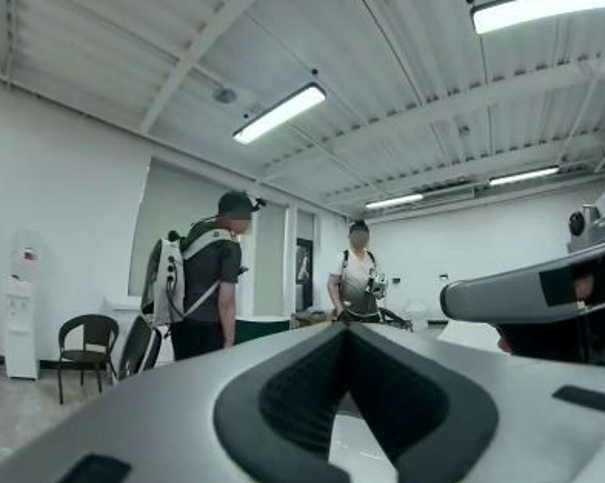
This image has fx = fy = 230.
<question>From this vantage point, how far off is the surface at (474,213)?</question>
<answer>The surface at (474,213) sits about 3.96 m away.</answer>
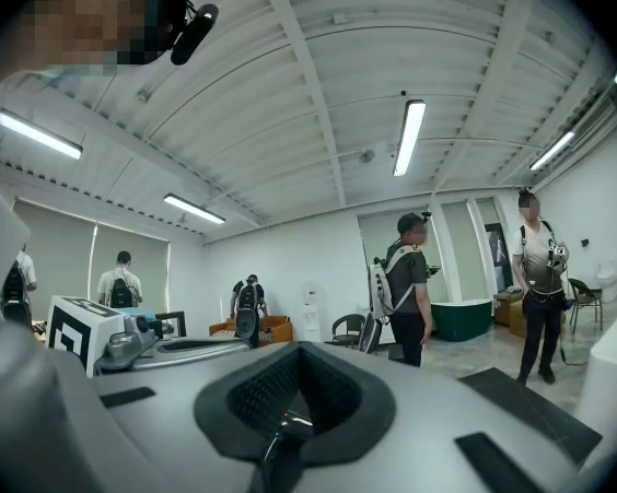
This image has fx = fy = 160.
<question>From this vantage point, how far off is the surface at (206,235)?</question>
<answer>The surface at (206,235) sits about 4.29 m away.</answer>
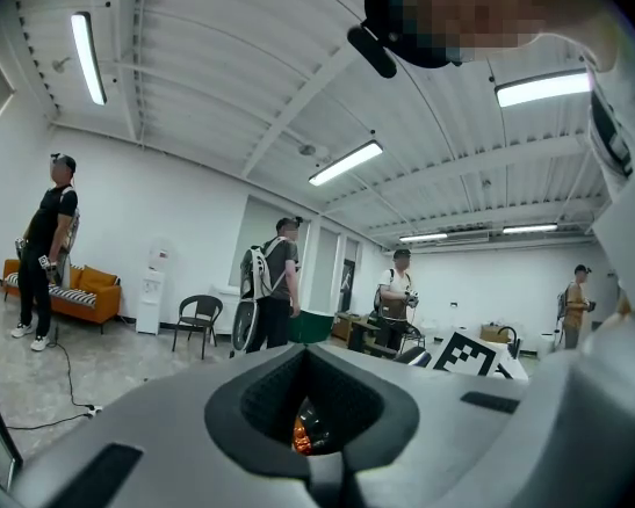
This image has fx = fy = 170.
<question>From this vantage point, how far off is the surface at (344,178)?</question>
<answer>The surface at (344,178) sits about 2.93 m away.</answer>
